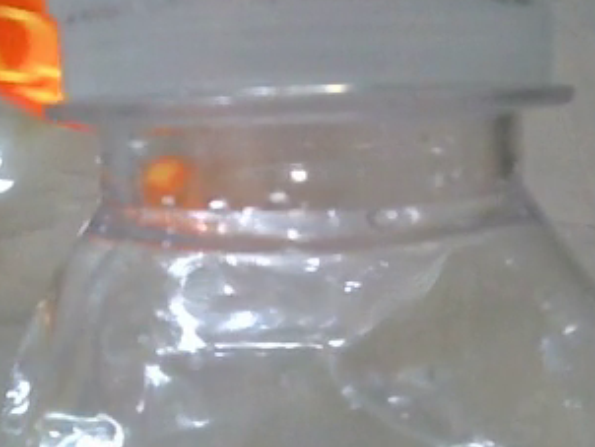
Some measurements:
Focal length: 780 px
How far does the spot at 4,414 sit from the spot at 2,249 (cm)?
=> Roughly 5.2 cm in a straight line.
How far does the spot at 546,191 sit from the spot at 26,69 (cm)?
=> Roughly 14.1 cm in a straight line.
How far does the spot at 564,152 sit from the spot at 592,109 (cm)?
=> Roughly 1.4 cm in a straight line.
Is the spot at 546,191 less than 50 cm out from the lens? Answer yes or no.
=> Yes.
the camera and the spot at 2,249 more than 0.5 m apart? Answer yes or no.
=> No.
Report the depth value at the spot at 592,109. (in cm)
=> About 21.6 cm from the camera.
